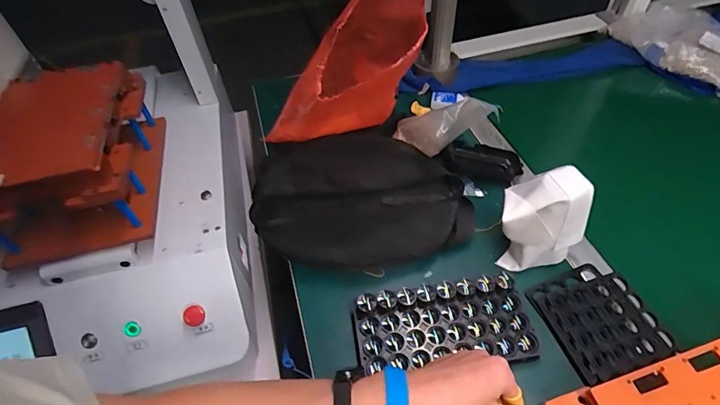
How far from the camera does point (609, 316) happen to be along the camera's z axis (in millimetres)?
462

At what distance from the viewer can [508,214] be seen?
0.47 metres

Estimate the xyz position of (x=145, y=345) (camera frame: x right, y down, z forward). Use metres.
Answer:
(-0.307, 0.205, 0.586)

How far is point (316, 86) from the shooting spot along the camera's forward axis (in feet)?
1.61

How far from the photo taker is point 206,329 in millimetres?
594

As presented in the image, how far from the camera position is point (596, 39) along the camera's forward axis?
0.90 m

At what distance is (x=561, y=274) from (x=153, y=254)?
55.6 centimetres

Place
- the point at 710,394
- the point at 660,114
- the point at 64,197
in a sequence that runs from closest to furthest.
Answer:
the point at 710,394, the point at 64,197, the point at 660,114

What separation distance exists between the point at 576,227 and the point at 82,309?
656 mm

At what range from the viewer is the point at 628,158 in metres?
0.85

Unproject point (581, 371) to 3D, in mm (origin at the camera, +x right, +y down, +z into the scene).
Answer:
(237, 181, 439)

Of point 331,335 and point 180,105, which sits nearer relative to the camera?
point 331,335

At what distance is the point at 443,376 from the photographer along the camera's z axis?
14.21 inches

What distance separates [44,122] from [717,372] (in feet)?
2.84

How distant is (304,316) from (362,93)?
0.30m

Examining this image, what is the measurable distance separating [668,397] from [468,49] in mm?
703

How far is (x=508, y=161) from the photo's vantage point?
0.63 meters

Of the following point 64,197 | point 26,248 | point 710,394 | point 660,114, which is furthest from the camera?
point 660,114

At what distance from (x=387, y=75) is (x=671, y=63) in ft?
1.96

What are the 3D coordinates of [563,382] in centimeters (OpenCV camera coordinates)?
(21.7, 19.2, 43.8)

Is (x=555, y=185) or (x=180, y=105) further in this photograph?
(x=180, y=105)

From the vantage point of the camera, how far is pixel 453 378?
1.177ft

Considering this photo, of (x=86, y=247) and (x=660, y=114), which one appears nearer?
(x=86, y=247)
